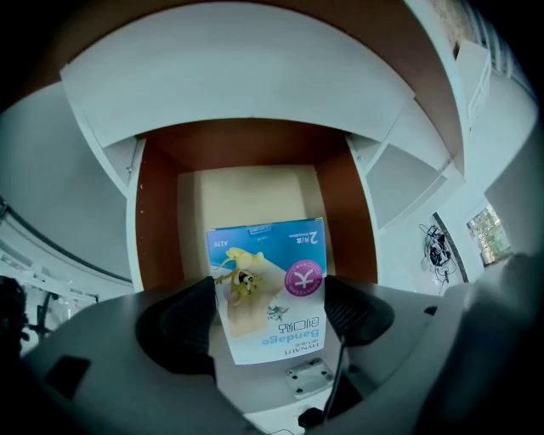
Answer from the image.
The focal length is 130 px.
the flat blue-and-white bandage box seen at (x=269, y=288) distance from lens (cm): 8.9
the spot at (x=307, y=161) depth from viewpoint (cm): 25.9
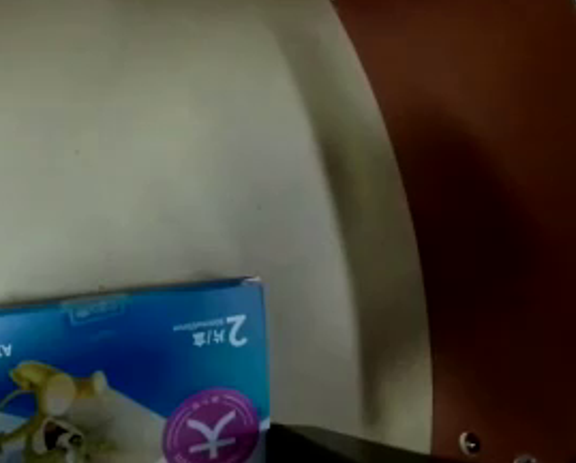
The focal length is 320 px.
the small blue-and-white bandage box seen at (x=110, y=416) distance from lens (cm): 6.6
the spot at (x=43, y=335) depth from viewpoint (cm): 6.1
